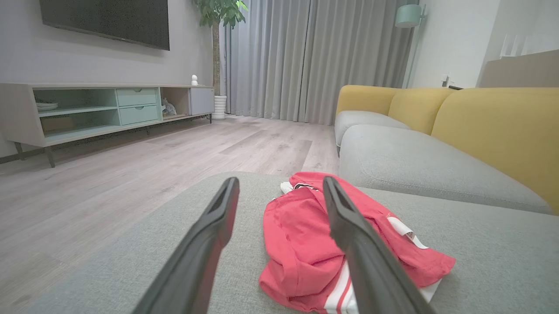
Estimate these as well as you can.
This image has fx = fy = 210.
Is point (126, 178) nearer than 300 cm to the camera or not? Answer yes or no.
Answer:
yes
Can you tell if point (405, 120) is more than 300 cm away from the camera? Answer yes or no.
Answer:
no
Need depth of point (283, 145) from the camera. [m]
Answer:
In this image, the depth of point (283, 145) is roughly 2.170 m.
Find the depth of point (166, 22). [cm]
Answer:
Looking through the camera, point (166, 22) is about 218.6 cm away.
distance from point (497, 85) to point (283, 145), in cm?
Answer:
The vector from point (497, 85) to point (283, 145) has a length of 165.6 cm.
